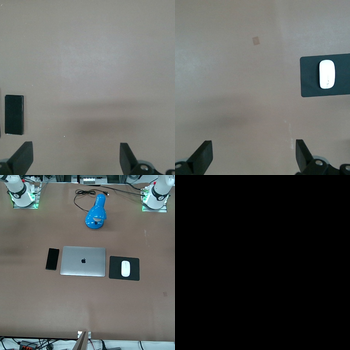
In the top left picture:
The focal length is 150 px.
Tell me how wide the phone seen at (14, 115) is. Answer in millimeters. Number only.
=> 74
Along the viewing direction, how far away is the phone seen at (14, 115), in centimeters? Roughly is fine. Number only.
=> 58
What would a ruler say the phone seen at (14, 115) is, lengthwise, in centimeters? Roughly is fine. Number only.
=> 16
